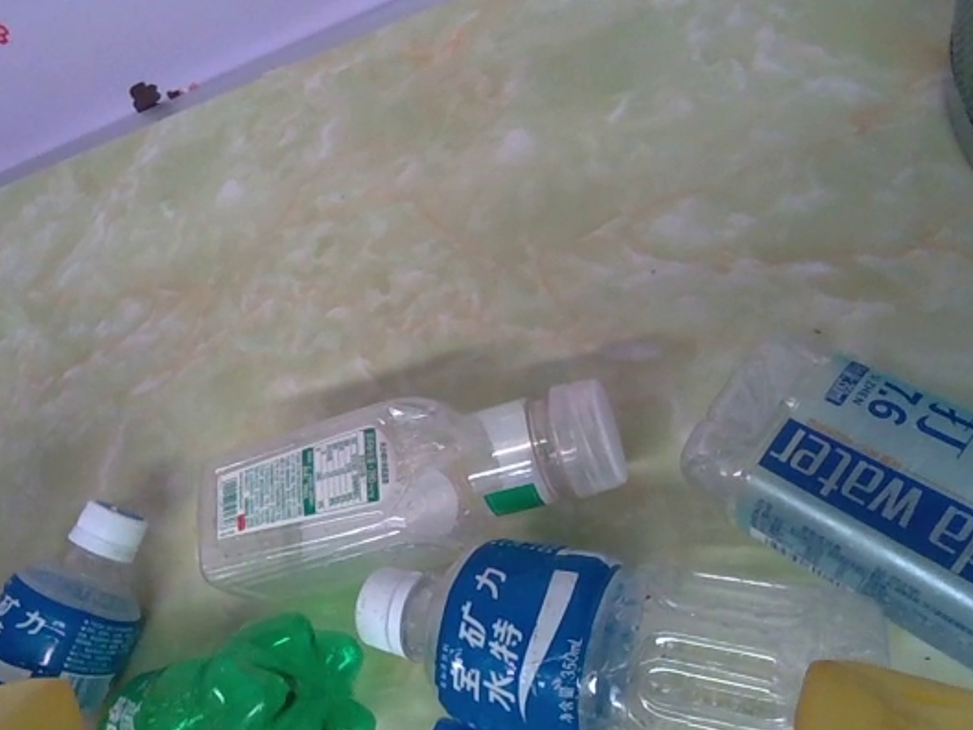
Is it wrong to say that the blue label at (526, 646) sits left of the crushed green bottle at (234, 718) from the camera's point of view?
yes
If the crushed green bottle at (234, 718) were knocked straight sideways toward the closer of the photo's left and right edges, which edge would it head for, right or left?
left
